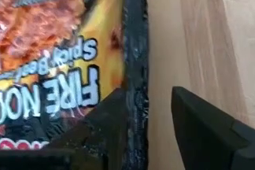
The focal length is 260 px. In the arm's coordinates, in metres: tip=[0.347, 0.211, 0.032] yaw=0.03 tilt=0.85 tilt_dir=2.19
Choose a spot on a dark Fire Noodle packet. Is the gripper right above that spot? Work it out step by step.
Dark Fire Noodle packet: pixel (44, 60)
Going straight down, the gripper lands at: (156, 99)
Offset right in the image ≈ -0.055 m
Offset up in the image ≈ 0.022 m
Image right, in the arm's axes = (cos(yaw), sin(yaw)) = (cos(0.03), sin(0.03)) = (1.000, 0.030)
Image up, in the arm's axes = (-sin(yaw), cos(yaw)) = (-0.030, 1.000)
Move = offset right * image right + offset up * image up = -0.055 * (1.000, 0.030) + 0.022 * (-0.030, 1.000) = (-0.056, 0.020) m
New position = tip + move = (0.347, 0.211) + (-0.056, 0.020) = (0.291, 0.231) m
Distance to move = sqrt((-0.056)^2 + 0.020^2) = 0.059 m
Lined up (within 0.02 m)? 0.059 >= 0.02, so no
